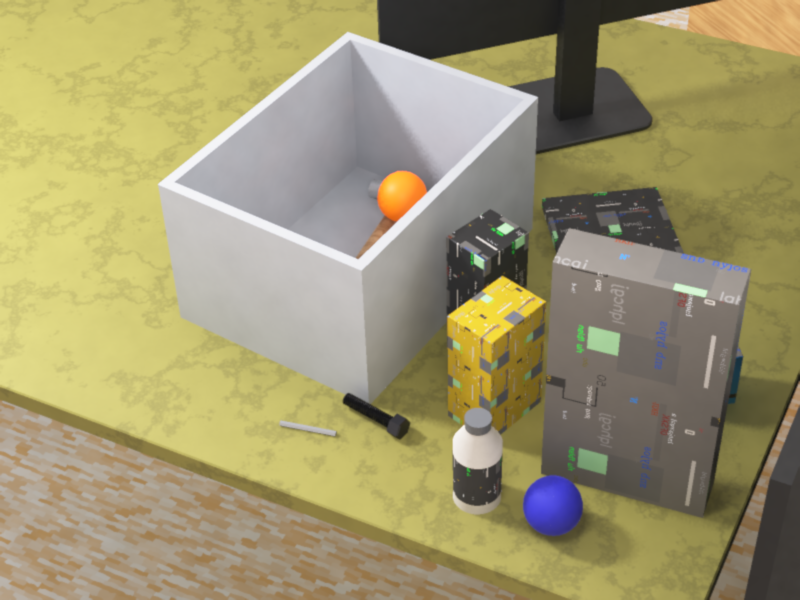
The camera's distance to the monitor at pixel (499, 22) is greater than its distance to the bolt at pixel (379, 416) by 0.33 m.
The box at pixel (640, 369) appears at a camera distance of 1.58 m.
Comparing point (202, 122) with point (477, 371), the nearer to the camera is point (477, 371).
The image puts the ball at pixel (552, 505) at a depth of 1.63 m.
Seen from the camera, point (333, 79) lies at a depth of 2.04 m.
Straight-line distance, the bolt at pixel (379, 416) to the box at pixel (640, 369): 0.36 m.
